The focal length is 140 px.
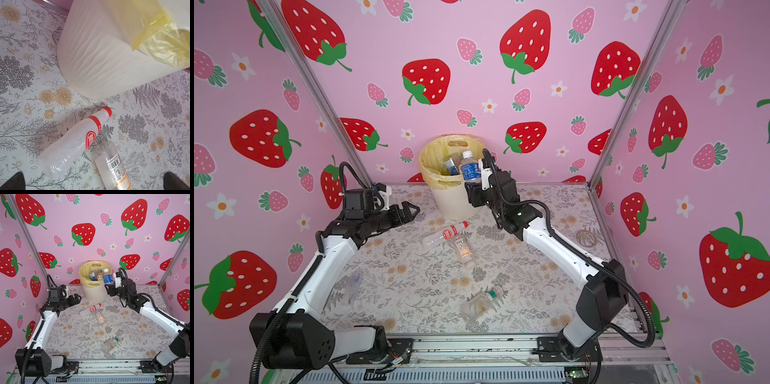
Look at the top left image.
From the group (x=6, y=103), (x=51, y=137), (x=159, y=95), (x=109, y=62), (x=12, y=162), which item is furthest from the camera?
(x=159, y=95)

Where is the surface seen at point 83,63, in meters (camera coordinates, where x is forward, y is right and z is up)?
(0.282, -0.023, 0.058)

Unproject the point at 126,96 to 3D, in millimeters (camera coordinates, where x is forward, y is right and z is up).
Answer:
(468, 104, -6)

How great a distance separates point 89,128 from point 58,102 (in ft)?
0.329

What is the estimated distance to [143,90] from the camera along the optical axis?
1.709ft

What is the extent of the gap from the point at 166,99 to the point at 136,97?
17.9 centimetres

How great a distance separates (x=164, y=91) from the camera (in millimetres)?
592

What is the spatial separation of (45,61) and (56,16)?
0.144 metres

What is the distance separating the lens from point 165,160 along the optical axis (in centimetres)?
48.0

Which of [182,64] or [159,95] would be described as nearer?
[182,64]

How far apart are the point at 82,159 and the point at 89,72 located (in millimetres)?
192

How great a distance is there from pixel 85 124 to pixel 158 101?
0.363m

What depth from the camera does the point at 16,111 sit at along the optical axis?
293mm

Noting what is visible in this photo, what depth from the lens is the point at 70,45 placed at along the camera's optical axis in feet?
0.965

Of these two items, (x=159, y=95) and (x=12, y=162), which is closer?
(x=12, y=162)

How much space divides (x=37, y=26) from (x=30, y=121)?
22.7 centimetres

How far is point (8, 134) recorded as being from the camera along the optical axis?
0.275 m

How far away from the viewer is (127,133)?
0.427m

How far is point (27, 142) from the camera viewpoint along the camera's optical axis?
0.288 metres

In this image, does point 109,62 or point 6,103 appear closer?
point 109,62

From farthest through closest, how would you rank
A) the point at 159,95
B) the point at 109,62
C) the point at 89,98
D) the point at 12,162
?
the point at 159,95 > the point at 89,98 > the point at 12,162 > the point at 109,62

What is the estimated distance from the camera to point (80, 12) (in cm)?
23.8

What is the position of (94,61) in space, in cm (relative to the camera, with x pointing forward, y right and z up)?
(25.8, 0.0, 5.6)
